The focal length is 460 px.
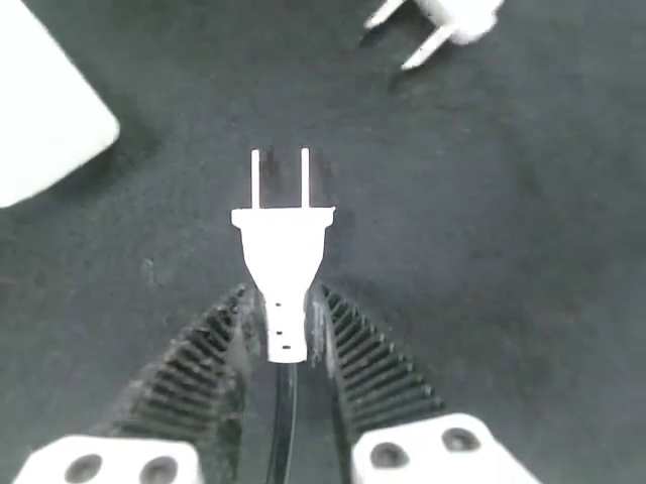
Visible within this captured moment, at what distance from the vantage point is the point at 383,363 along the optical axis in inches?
3.79

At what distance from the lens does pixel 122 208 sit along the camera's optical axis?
4.92 inches

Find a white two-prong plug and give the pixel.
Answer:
[280, 242]

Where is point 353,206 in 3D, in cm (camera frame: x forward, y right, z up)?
(12.9, 1.0, 0.8)

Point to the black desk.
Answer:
[525,232]

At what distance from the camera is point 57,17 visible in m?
0.11

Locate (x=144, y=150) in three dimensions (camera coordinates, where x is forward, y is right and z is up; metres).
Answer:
(0.120, -0.045, 0.022)

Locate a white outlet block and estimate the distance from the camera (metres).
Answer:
(40,111), 0.111 metres

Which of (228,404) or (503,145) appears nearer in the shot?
(228,404)

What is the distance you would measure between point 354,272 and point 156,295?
58 millimetres

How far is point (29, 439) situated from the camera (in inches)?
5.88

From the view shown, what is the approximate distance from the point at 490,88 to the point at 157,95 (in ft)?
0.28

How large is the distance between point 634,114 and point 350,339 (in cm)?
9.8

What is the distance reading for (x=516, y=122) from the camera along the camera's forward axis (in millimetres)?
123

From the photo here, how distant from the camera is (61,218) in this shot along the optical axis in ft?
0.41

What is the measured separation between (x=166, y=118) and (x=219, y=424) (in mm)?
76

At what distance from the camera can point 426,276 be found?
0.450 feet

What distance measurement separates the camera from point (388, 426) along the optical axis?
82 millimetres

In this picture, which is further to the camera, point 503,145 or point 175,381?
point 503,145

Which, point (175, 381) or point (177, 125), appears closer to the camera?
point (175, 381)
